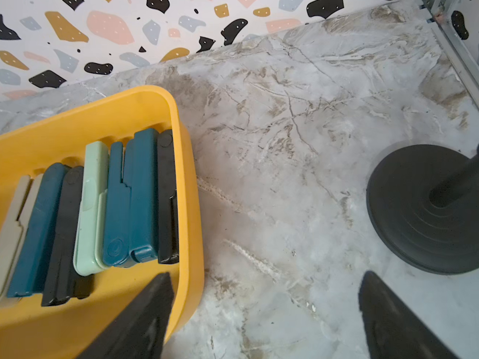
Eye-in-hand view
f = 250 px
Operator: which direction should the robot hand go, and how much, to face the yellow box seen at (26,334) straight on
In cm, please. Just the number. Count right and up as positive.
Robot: -25.4, -19.3
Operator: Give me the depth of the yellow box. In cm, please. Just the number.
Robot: 25.8
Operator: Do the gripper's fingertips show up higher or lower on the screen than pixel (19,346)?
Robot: higher
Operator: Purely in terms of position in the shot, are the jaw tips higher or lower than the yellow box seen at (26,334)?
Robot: higher
